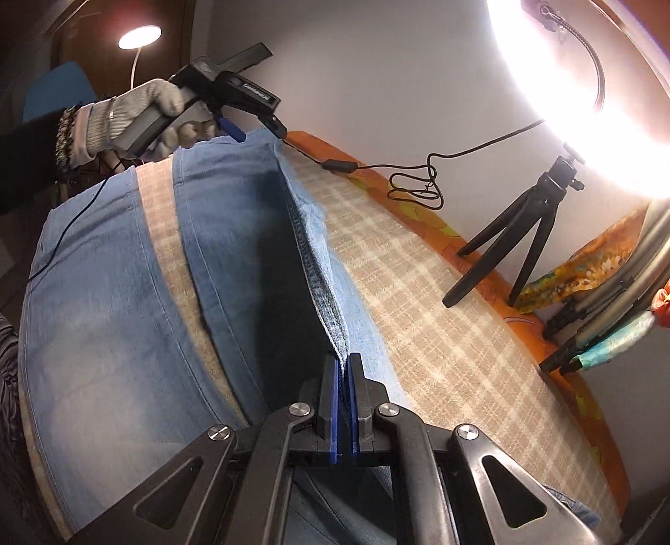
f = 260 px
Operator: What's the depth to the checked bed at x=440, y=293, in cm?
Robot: 27.4 centimetres
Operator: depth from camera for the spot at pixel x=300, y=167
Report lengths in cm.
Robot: 38.7 centimetres
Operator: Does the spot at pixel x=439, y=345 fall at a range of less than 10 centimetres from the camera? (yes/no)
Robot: no
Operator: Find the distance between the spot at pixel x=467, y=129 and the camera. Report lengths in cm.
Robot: 24.6 centimetres
